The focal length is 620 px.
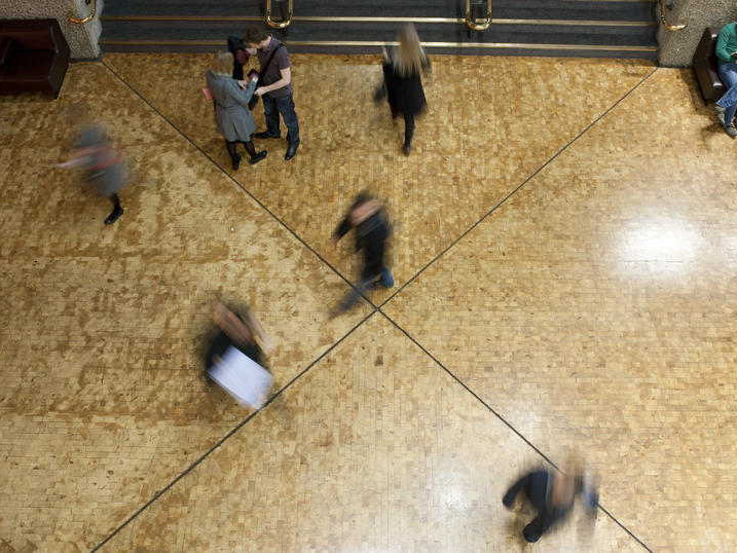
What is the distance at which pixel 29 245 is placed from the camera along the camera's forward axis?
6.06 m

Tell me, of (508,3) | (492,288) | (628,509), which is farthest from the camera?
(508,3)

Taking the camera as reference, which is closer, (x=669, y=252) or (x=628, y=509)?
(x=628, y=509)

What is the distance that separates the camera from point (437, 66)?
7278mm

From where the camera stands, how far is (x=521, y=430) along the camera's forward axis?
5065mm

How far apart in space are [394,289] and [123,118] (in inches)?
144

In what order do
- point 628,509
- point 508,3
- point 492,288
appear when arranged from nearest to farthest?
point 628,509, point 492,288, point 508,3

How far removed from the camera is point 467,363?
536cm

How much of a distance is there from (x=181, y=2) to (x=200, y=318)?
170 inches

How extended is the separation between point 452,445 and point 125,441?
2.66 m

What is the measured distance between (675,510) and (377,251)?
3.08m

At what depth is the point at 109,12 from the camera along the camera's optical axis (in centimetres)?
759

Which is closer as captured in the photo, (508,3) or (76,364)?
(76,364)

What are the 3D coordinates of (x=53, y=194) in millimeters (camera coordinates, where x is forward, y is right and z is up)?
(6359, -3202, 832)

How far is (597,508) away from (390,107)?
439 cm

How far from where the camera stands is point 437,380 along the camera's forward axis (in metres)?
5.28

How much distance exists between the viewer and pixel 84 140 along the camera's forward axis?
5.49 m

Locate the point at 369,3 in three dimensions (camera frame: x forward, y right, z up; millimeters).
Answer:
(7571, 14, 3333)

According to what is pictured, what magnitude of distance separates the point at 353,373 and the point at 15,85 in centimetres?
500

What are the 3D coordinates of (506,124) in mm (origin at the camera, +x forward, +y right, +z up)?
(6796, 1516, 1667)

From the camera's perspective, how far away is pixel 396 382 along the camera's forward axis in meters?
5.28

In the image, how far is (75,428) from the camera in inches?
202

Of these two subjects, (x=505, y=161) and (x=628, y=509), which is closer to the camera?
(x=628, y=509)
